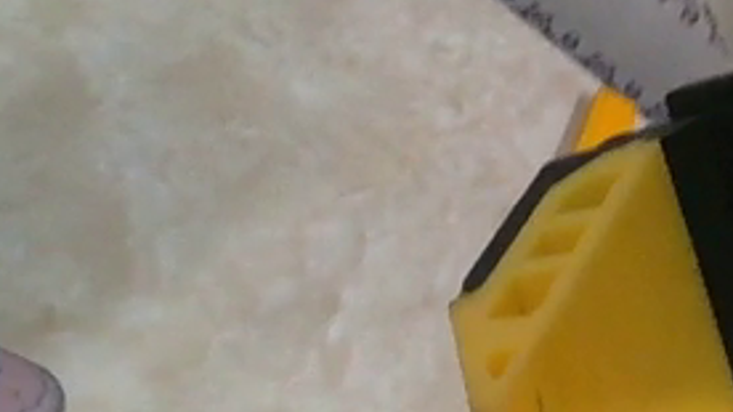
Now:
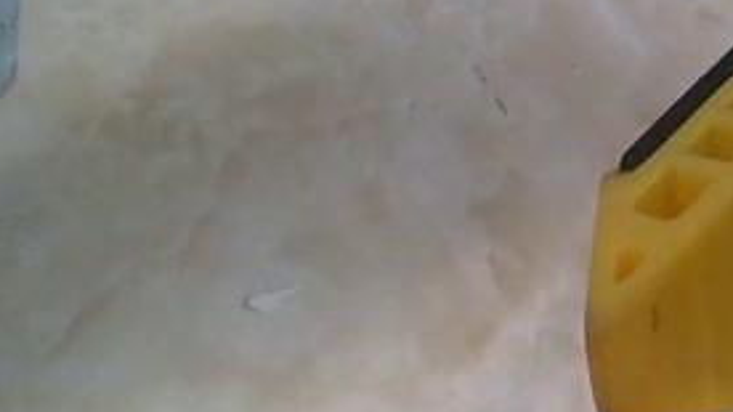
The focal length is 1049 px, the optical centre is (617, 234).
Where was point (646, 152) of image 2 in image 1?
moved
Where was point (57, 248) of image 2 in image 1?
out of view
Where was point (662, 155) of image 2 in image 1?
moved
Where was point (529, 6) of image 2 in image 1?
[426, 356]
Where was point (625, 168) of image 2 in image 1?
moved
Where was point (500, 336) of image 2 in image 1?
out of view
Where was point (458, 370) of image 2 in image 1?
out of view
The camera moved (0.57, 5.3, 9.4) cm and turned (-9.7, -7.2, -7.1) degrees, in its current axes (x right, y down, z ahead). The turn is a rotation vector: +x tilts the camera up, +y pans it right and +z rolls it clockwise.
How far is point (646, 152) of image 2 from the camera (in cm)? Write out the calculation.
Same point in image 1: it moved, so can't triangulate
Estimated depth ≈ 15.9 cm
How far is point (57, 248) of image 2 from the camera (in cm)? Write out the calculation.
Same point in image 1: out of view, so can't triangulate
Estimated depth ≈ 27.7 cm
